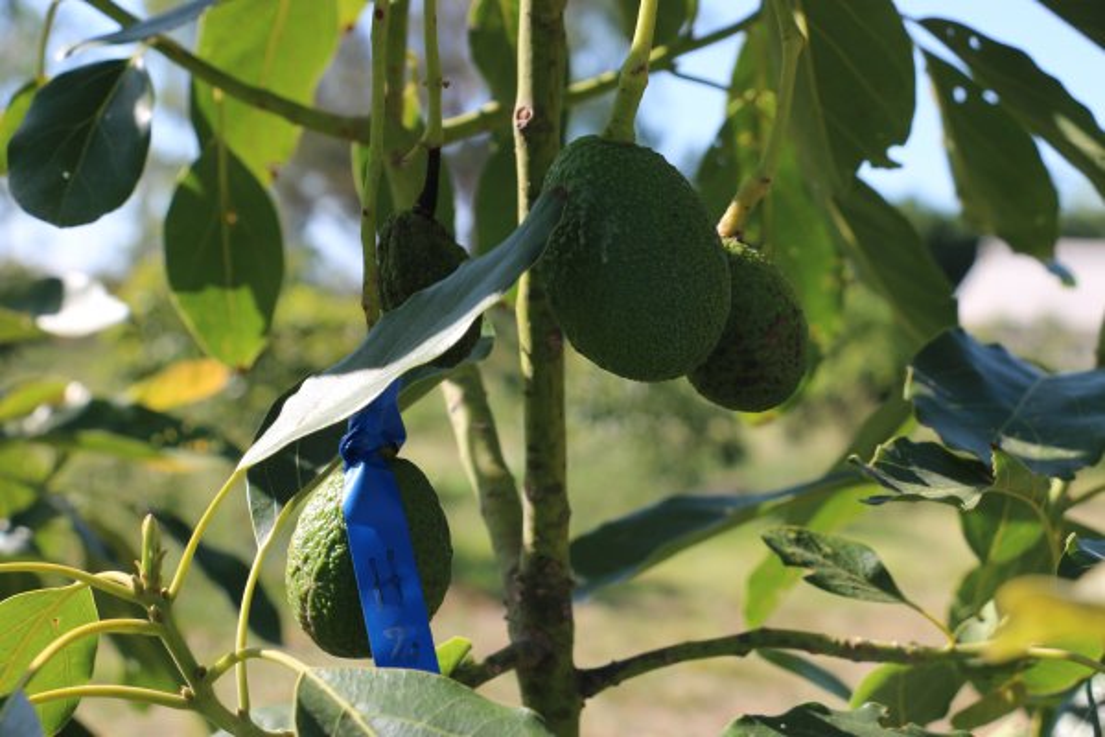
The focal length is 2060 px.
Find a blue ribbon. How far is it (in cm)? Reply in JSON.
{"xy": [383, 540], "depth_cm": 80.0}
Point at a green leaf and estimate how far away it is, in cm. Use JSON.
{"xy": [409, 334], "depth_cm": 75.7}
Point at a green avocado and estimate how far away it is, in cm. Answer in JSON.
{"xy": [634, 262], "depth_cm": 81.1}
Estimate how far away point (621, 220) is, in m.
0.814
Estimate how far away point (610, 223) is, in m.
0.814
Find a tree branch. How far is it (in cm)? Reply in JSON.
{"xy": [763, 642], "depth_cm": 92.3}
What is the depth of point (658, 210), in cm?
81.9
